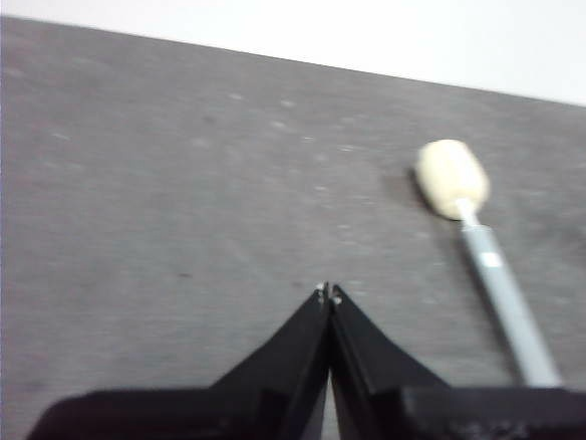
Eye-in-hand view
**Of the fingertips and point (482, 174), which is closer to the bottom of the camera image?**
The fingertips.

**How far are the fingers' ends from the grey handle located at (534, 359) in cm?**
20.0 cm.

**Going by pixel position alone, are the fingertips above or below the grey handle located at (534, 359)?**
Above.

